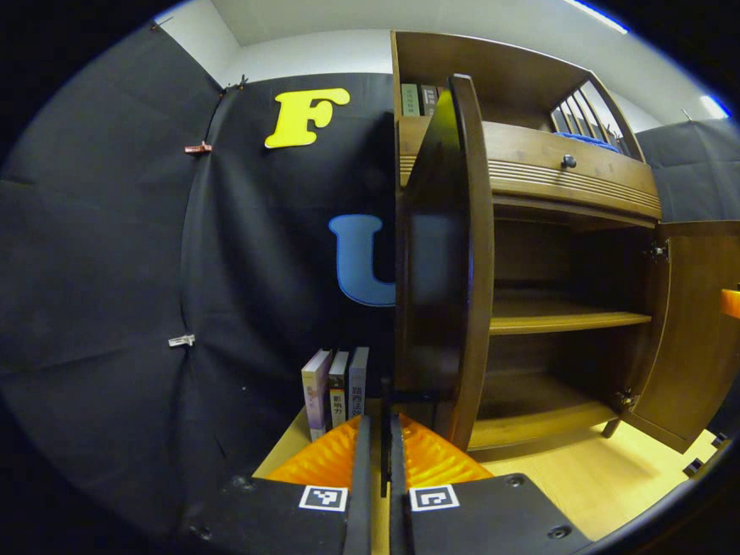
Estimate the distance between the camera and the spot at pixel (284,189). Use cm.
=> 80.3 cm
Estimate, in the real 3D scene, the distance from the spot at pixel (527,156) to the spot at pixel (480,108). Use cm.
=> 57.3 cm
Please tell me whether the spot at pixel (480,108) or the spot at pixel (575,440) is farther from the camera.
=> the spot at pixel (480,108)
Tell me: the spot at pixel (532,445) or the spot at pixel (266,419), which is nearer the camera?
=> the spot at pixel (532,445)
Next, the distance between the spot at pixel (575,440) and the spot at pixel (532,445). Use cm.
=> 16.4 cm
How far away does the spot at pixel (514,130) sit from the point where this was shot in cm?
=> 35.0 cm
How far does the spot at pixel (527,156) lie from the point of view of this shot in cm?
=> 34.8 cm
